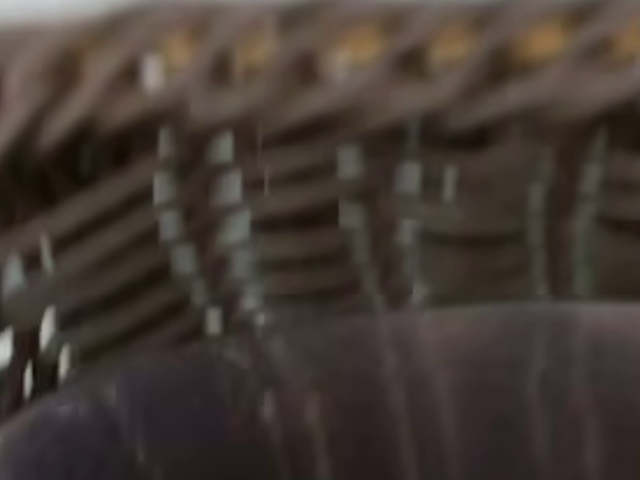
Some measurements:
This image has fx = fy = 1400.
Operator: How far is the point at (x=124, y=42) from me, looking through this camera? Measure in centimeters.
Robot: 15.5 cm
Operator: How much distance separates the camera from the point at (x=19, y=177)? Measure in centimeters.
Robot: 15.6 cm
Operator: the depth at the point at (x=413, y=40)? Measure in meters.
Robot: 0.154 m
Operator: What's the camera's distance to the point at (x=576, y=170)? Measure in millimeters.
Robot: 161 mm
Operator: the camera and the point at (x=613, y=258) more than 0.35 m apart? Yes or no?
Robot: no
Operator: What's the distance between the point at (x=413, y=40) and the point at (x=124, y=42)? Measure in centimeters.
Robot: 3.1 cm
